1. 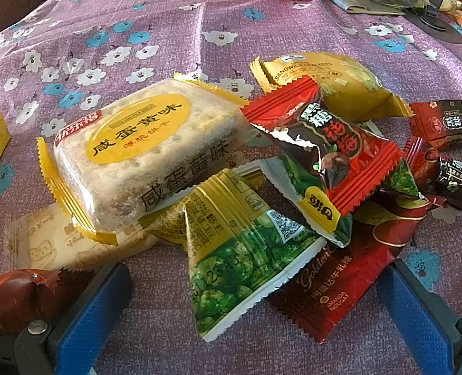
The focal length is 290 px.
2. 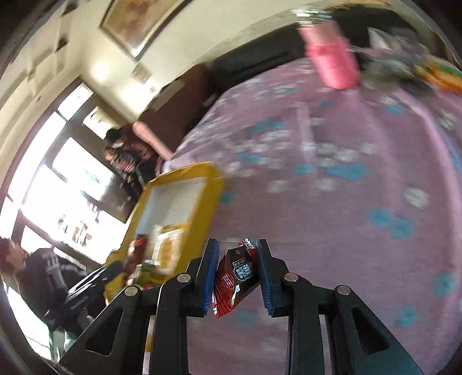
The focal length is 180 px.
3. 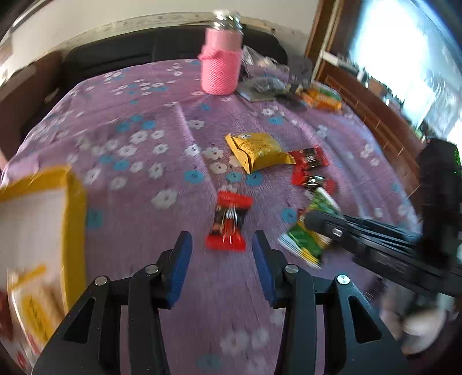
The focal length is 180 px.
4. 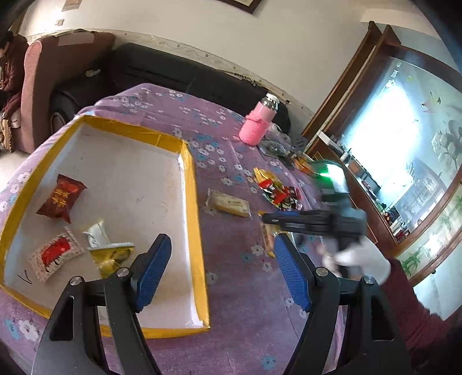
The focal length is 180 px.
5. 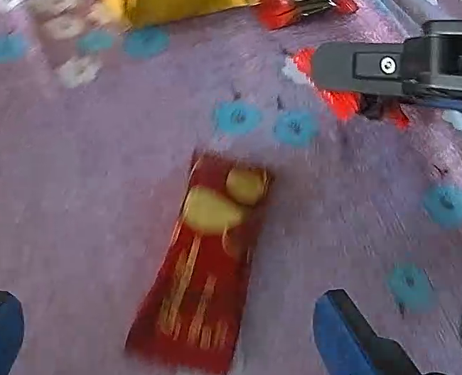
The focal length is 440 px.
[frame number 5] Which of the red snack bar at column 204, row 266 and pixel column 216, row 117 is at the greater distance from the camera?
pixel column 216, row 117
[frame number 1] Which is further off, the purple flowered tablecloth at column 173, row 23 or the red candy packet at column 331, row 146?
the purple flowered tablecloth
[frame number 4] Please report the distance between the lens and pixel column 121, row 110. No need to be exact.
~0.35 metres
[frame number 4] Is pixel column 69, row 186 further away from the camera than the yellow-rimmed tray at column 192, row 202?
no
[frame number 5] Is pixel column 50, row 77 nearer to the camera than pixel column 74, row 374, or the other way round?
pixel column 74, row 374
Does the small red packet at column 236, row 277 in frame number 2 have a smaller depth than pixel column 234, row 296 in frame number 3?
yes
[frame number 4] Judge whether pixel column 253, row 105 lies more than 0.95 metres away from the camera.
yes
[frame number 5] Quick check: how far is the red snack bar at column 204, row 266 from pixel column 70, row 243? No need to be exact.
~0.05 metres
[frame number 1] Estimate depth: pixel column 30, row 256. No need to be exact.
~0.11 metres
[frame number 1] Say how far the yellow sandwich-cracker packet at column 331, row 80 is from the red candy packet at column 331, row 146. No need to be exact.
~0.05 metres
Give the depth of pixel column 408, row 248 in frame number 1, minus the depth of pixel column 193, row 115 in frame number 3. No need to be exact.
-0.15 metres
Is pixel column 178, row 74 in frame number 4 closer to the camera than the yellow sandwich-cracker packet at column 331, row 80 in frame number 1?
no
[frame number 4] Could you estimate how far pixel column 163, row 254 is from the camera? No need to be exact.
~0.10 metres
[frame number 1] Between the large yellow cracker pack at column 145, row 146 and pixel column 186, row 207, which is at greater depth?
the large yellow cracker pack at column 145, row 146
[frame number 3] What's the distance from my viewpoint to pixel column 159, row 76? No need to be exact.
~0.38 metres
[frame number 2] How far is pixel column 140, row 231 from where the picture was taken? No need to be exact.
~0.38 metres
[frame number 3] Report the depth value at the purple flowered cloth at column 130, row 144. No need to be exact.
~0.22 metres
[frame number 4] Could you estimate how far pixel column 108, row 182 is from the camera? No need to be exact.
~0.22 metres
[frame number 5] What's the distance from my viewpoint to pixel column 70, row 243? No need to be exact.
~0.15 metres
